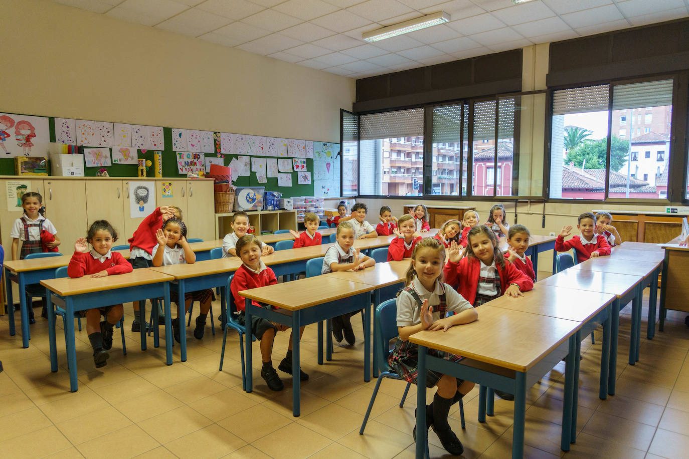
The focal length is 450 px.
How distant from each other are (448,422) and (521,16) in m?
5.11

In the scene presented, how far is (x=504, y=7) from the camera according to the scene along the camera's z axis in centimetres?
527

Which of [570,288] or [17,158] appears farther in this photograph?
[17,158]

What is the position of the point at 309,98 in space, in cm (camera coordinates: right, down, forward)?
(-63, -233, 795)

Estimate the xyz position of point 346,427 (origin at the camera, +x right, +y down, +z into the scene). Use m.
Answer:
(0.01, 1.07, 2.41)

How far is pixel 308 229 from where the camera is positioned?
195 inches

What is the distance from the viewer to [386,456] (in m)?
2.13

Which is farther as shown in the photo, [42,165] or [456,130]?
[456,130]

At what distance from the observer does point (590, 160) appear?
6590 millimetres

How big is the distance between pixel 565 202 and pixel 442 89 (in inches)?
110

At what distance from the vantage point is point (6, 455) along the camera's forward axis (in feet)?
7.04

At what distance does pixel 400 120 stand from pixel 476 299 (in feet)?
20.4

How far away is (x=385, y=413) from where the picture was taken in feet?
8.38

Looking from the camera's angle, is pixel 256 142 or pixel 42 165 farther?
pixel 256 142

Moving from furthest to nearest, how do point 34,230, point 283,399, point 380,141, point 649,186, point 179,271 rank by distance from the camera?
1. point 380,141
2. point 649,186
3. point 34,230
4. point 179,271
5. point 283,399

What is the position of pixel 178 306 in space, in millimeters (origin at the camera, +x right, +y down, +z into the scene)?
(-1247, 581, 3354)

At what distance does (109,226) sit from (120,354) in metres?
1.02

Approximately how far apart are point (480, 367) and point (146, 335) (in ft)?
10.3

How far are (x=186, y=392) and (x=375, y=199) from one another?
651 centimetres

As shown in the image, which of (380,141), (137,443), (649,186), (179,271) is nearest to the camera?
(137,443)

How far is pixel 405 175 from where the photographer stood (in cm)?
869

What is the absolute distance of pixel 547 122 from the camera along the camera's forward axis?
679 centimetres

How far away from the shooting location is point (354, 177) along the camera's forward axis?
9.02 metres
